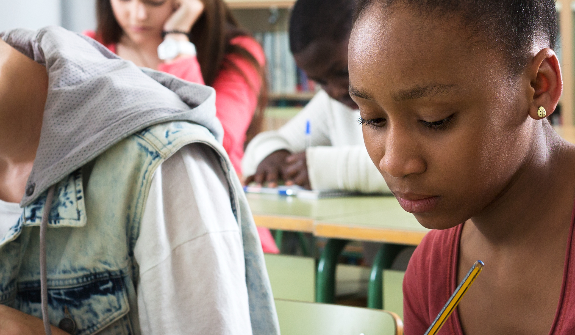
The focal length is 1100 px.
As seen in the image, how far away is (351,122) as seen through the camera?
9.55ft

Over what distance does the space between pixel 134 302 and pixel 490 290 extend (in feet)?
1.65

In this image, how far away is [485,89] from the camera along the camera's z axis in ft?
3.08

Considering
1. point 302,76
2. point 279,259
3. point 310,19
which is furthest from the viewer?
point 302,76

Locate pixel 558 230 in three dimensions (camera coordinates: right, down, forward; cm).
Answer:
(25, 6, 102)

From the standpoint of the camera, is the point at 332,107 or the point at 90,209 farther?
the point at 332,107

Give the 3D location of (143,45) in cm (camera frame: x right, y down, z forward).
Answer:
(-39, -33, 300)

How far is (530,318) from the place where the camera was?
3.41 feet

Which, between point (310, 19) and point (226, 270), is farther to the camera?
point (310, 19)

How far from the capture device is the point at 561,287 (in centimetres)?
100

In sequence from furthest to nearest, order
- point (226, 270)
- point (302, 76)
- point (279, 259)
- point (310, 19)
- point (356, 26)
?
point (302, 76)
point (310, 19)
point (279, 259)
point (226, 270)
point (356, 26)

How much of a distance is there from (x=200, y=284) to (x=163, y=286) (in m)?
0.04

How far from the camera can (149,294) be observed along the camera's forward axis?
1.35 metres

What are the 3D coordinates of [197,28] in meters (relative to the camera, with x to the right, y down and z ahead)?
(-0.25, -0.38, 3.03)

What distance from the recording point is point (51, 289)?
4.60 ft

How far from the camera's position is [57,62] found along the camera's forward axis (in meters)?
1.44

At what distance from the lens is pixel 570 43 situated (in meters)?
4.58

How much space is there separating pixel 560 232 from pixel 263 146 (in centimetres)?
191

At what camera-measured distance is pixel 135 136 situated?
1367mm

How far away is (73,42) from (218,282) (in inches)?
15.9

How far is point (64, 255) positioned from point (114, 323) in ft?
0.34

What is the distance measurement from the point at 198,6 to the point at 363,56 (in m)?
2.06

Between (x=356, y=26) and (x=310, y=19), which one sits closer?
(x=356, y=26)
